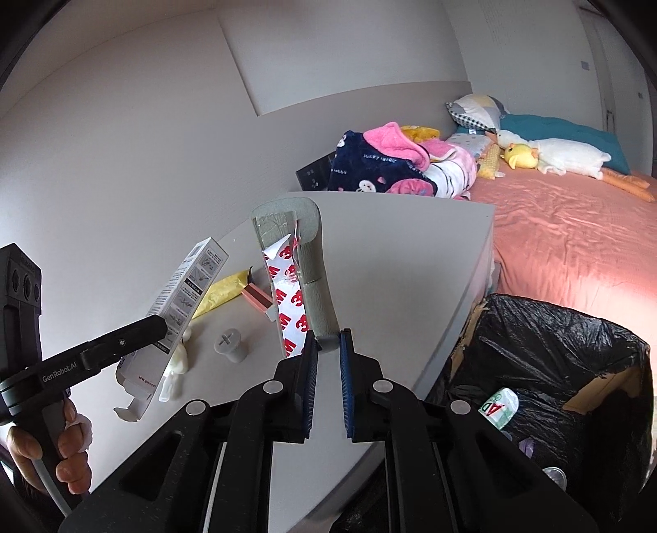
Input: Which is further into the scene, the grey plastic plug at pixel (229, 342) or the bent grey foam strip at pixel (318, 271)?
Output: The grey plastic plug is more distant.
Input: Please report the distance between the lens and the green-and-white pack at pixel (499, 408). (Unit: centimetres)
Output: 31.0 cm, roughly.
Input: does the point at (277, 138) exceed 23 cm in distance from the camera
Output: Yes
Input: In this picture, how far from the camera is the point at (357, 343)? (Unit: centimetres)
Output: It's roughly 21.7 cm from the lens.
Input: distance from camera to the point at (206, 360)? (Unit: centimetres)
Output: Its depth is about 25.4 cm.
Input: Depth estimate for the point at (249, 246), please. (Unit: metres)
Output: Close to 0.442 m.
